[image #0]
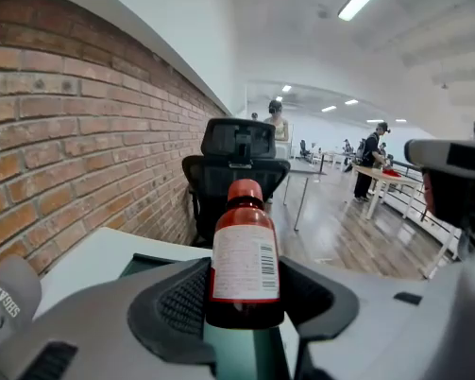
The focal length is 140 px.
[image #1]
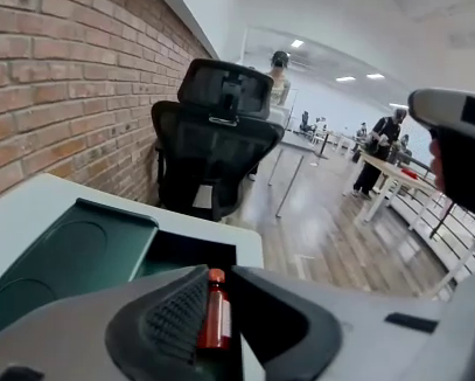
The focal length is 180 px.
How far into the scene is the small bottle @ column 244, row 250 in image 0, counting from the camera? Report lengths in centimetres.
9.6 centimetres.
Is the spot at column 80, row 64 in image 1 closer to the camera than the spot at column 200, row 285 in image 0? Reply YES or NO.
NO.
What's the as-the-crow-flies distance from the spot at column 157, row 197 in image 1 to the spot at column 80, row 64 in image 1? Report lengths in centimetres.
117.6 centimetres.
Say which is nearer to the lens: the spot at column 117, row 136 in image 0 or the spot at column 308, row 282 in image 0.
The spot at column 308, row 282 in image 0.
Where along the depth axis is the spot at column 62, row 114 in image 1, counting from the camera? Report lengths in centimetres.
34.6 centimetres.
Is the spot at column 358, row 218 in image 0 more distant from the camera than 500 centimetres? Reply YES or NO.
NO.
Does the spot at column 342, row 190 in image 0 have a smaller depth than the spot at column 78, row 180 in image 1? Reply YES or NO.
NO.
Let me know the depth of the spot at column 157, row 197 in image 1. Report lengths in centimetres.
141.0 centimetres.
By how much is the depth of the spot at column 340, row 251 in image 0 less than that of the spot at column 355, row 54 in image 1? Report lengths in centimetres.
78.4 centimetres.
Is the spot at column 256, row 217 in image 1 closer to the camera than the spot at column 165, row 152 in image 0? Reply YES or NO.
NO.
